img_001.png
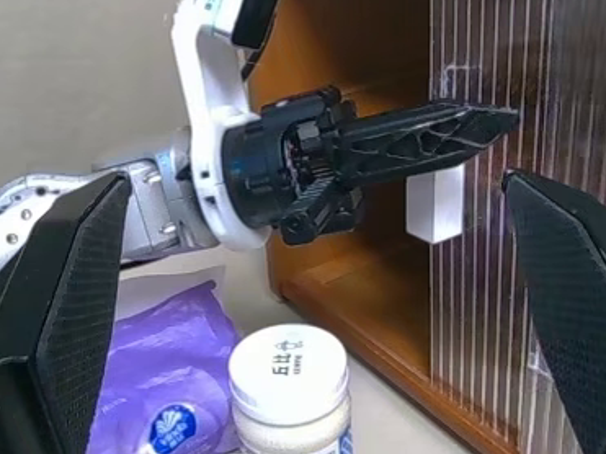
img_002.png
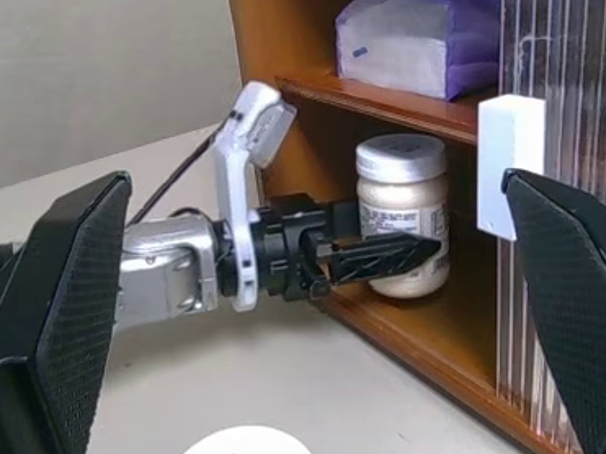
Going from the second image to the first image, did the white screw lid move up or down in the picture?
down
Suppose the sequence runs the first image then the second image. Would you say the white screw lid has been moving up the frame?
yes
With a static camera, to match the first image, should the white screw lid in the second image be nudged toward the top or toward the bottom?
toward the bottom
